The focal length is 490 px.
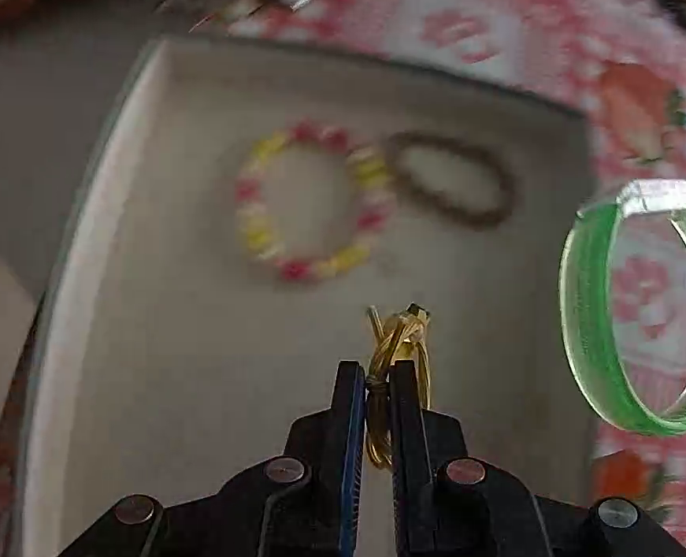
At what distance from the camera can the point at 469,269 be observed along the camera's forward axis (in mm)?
205

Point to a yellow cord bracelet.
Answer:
(402,339)

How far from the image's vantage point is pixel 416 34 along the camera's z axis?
24.6 centimetres

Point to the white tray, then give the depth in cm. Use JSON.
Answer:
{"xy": [185, 358], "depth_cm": 18.7}

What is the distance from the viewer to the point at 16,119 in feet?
2.59

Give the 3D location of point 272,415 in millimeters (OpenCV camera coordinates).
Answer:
(-28, 53, 183)

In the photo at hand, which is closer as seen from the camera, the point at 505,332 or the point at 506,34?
the point at 505,332

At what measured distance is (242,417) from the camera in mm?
182

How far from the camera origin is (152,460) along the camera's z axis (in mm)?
175

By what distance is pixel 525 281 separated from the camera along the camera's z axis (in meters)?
0.21

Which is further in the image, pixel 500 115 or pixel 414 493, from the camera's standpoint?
pixel 500 115

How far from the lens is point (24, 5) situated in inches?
29.72

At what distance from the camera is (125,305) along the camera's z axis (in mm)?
191

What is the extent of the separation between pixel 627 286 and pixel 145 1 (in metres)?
1.06

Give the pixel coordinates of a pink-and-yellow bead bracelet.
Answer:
(313,205)

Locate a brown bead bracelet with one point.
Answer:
(453, 181)

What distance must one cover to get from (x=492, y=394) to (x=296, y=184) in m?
0.12

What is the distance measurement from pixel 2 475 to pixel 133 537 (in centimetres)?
14.7

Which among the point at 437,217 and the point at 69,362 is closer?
the point at 69,362

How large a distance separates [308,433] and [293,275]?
0.349 feet

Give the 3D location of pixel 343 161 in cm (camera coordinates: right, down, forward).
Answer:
(0.0, -5.2, 21.2)
